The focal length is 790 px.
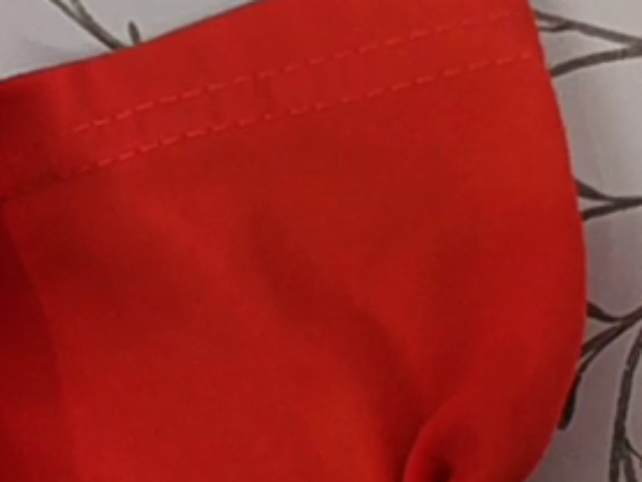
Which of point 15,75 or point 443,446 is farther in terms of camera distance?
point 15,75

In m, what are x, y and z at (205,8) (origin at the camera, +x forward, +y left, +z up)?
(0.115, 0.018, 0.035)

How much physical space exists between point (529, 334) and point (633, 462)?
0.023 meters

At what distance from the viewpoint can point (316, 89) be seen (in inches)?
4.24

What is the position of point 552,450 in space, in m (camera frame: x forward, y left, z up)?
(0.099, -0.030, -0.028)

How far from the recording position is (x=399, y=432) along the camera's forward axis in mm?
102

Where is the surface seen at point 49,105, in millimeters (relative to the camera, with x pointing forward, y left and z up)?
(115, 42, 20)

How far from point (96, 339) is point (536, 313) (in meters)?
0.061

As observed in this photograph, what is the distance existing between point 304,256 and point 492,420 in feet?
0.108

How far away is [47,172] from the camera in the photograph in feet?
0.379

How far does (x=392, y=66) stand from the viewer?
106 millimetres

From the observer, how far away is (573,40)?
0.103m

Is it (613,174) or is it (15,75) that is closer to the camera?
(613,174)

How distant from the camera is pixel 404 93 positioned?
0.105m

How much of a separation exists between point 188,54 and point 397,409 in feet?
0.189

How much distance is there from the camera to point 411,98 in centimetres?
10.5

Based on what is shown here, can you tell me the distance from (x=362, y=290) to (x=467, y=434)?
2.3cm

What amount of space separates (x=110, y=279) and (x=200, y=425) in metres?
0.024

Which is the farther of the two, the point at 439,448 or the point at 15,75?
the point at 15,75

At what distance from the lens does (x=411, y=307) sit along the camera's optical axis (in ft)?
0.338

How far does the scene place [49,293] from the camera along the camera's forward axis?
0.114 m
